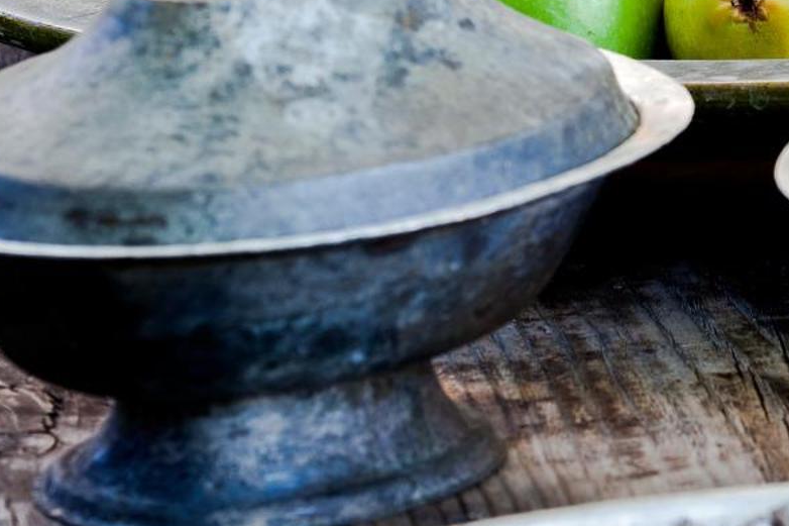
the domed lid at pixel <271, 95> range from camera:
83.5 cm
